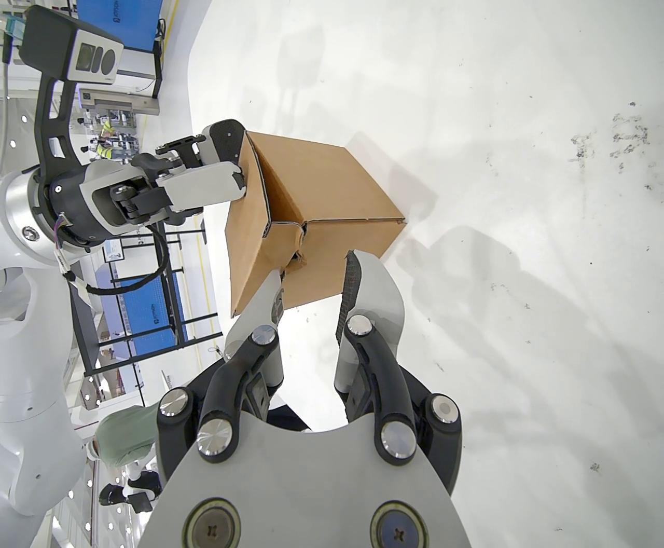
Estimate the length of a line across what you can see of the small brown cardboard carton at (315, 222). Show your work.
Actual span ≈ 11.4 cm
Opposite edges: (302, 304), (328, 144)
Span in pixels = √((328 − 302)² + (304 − 144)²) = 162 px
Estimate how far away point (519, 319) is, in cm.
11.6
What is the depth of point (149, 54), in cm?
329.0
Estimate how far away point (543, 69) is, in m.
0.091
